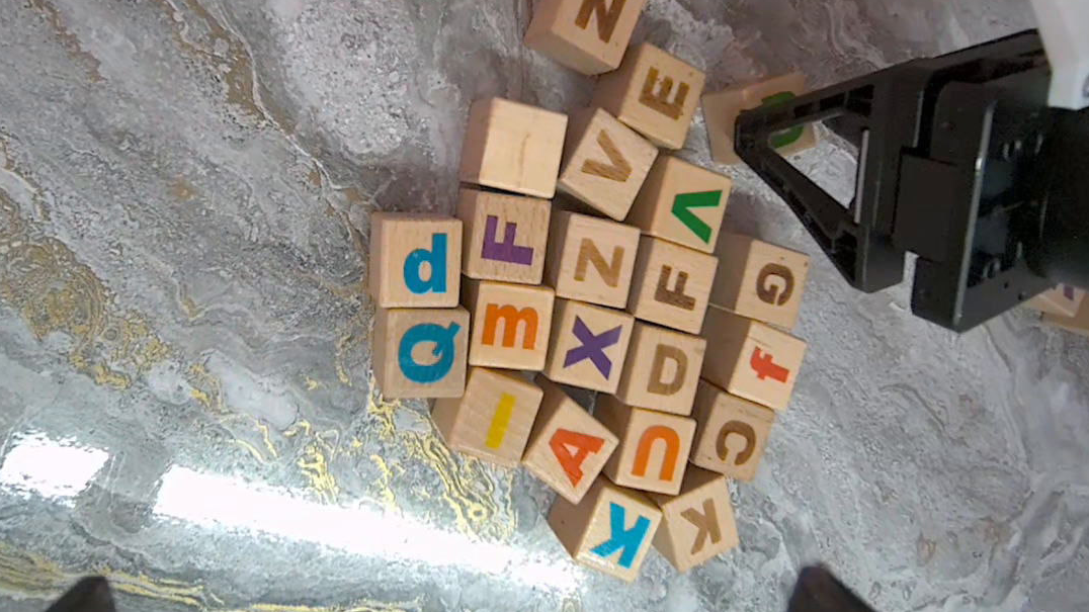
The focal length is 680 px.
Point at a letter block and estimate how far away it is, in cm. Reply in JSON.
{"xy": [649, 91], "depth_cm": 25.5}
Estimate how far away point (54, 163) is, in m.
0.234
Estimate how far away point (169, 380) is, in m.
0.248
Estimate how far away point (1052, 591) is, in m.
0.373
